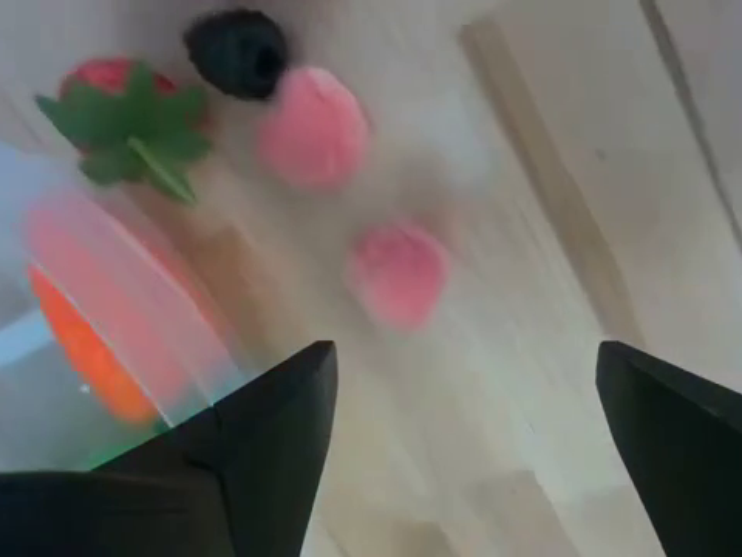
If we only count the gripper's forward direction, how far is the strawberry at pixel (129, 105) from the fingertips?
(A) 10 mm
(B) 20 mm
(C) 40 mm
(D) 5 mm
Answer: C
Looking at this wrist-camera photo, should the end effector go up or down to be pointed right at the strawberry at pixel (129, 105)?
(A) down
(B) up
Answer: B
If you want to line up with the strawberry at pixel (129, 105), is it a left or a right move?
(A) left
(B) right
Answer: A
